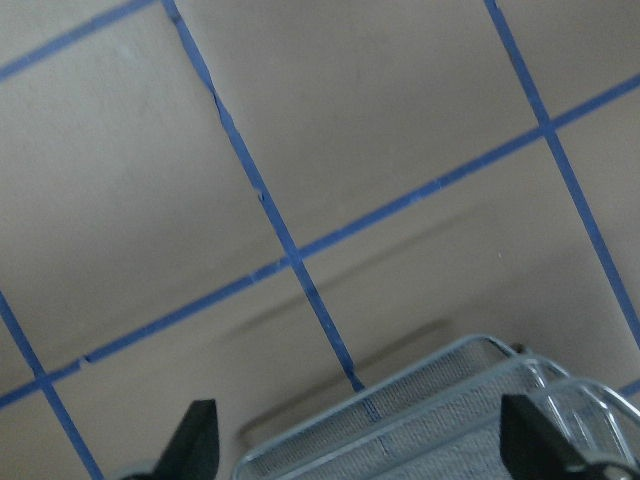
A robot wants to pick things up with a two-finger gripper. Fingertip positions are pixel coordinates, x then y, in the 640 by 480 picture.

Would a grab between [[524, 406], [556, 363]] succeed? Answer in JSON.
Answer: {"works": true}

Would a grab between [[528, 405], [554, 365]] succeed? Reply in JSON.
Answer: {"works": true}

